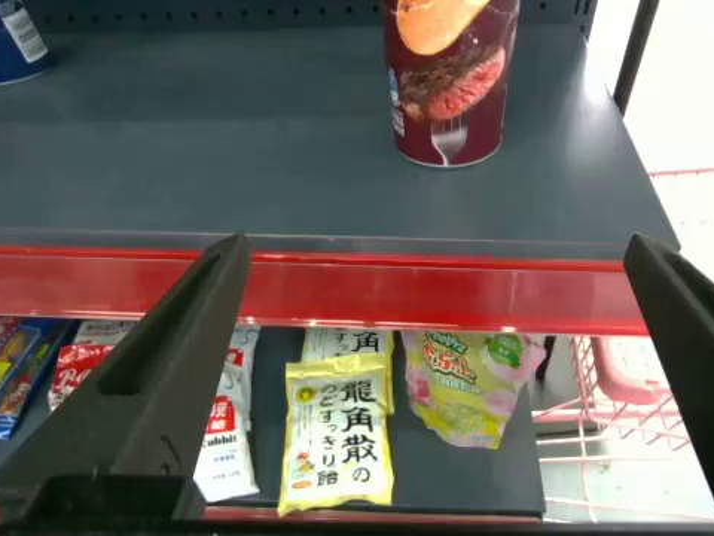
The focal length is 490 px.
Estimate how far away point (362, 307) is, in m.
0.242
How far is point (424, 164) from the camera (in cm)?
27.8
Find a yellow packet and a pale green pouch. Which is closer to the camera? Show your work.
Yellow packet: at (339, 432), depth ≈ 57.1 cm
Pale green pouch: at (466, 389), depth ≈ 51.1 cm
Depths: 51.1 < 57.1
Closer to the camera: pale green pouch
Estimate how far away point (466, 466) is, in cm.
56.5
